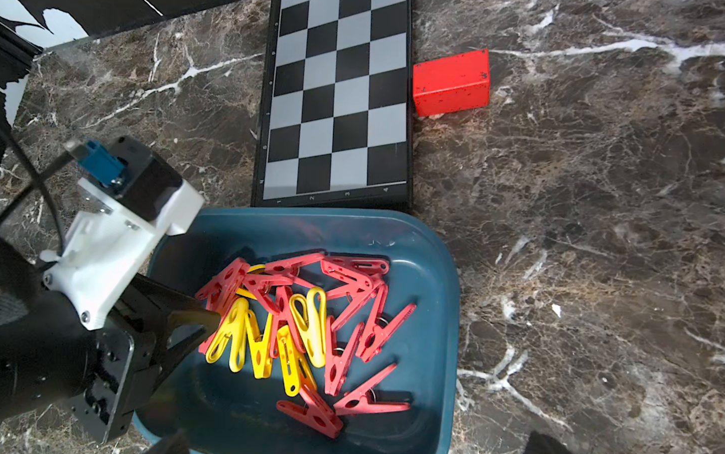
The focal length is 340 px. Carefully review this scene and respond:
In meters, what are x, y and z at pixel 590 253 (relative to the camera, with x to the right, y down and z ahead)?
(0.158, 0.018, 0.239)

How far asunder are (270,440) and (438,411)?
127mm

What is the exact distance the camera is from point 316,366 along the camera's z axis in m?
0.270

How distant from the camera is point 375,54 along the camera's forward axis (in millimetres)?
306

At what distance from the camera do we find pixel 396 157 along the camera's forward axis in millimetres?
273

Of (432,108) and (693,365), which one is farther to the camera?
(432,108)

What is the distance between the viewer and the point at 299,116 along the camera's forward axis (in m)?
0.315

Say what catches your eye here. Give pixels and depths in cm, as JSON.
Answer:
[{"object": "clothespins", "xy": [294, 332], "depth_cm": 27.4}, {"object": "red block", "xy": [451, 83], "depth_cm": 27.7}, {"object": "checkered board", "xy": [338, 76], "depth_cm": 31.3}]

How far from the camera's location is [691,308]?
0.213 meters

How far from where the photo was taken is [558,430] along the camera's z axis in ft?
0.703

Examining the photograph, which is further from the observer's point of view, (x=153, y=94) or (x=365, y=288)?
(x=153, y=94)

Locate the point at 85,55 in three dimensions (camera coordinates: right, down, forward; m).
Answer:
(-0.413, -0.237, 0.513)

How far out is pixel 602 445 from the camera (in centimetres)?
20.6

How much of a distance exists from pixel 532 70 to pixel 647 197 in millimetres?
125

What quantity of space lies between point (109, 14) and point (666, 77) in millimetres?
678

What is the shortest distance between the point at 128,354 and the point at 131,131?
1.169 feet

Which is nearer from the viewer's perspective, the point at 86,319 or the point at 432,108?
the point at 86,319

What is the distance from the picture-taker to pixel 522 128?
27.9 cm
